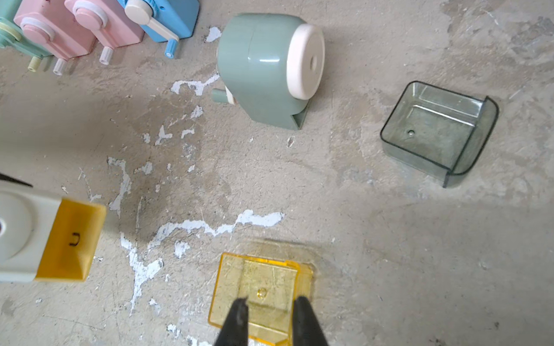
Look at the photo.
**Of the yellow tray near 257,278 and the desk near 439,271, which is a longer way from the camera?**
The yellow tray lies farther out.

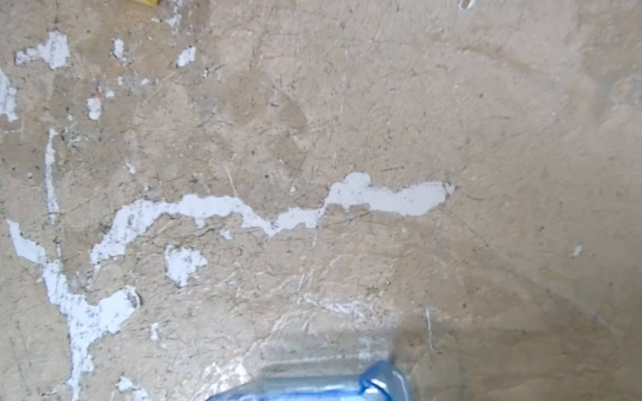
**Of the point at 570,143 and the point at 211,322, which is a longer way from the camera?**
The point at 211,322 lies farther out.

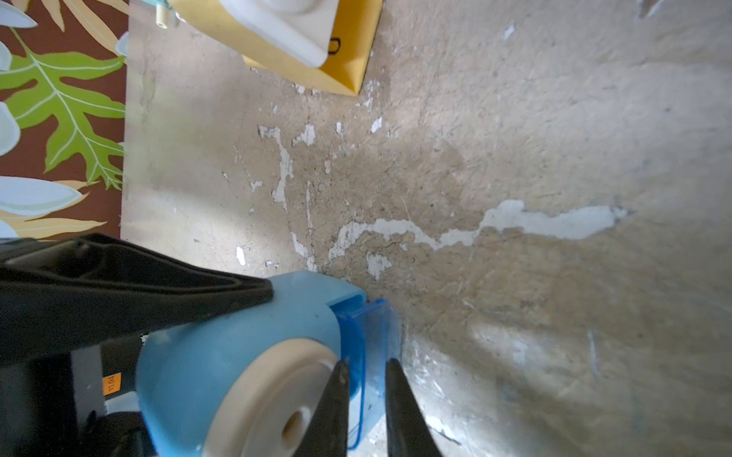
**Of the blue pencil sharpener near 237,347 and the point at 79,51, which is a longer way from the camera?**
The point at 79,51 lies farther out.

